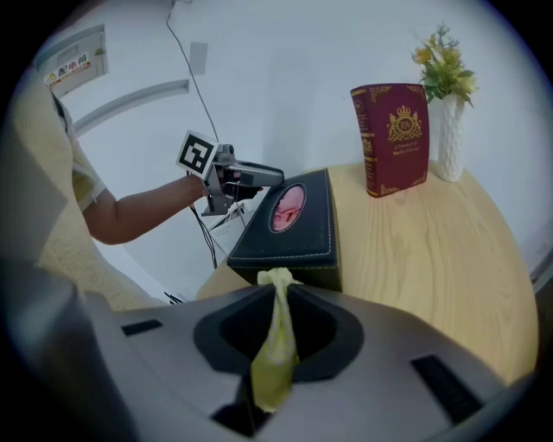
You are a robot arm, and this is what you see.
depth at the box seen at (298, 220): 0.150 m
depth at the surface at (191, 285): 0.582 m
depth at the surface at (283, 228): 0.150 m
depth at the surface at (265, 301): 0.088 m
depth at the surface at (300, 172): 0.598 m
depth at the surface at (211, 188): 0.208 m
